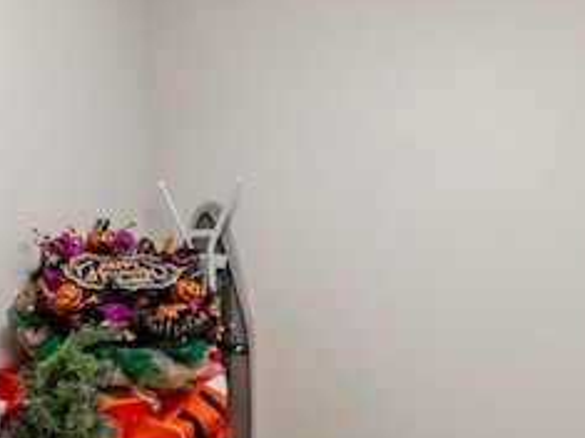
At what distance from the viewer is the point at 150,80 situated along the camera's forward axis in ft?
9.74

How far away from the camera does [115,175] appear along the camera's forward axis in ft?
8.93

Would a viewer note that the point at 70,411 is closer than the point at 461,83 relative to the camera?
Yes

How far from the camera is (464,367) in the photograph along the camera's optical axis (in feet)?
8.25

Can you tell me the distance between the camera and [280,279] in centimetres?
273

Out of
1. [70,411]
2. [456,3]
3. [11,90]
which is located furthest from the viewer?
[456,3]

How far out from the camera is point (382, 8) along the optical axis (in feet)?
8.83

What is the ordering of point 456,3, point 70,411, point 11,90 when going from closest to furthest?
point 70,411
point 11,90
point 456,3

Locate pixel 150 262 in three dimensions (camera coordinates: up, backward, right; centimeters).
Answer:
(-13, -218, -43)

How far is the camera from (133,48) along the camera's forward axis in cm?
288

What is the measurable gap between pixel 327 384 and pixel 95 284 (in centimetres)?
98

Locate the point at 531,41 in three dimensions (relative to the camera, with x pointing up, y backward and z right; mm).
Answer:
(557, -2524, 747)

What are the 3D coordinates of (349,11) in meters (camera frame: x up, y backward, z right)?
(0.72, -2.73, 0.19)

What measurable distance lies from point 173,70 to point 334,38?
65 centimetres

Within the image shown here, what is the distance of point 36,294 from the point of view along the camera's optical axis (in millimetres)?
2076

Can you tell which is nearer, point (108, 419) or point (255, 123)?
point (108, 419)

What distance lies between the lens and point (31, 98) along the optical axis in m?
2.29

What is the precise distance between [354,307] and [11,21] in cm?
146

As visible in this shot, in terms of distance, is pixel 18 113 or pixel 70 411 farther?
pixel 18 113

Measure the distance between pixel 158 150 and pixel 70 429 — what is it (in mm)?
1552

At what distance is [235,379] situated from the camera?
2644 millimetres

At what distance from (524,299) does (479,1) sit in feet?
3.24

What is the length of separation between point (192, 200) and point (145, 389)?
3.27ft
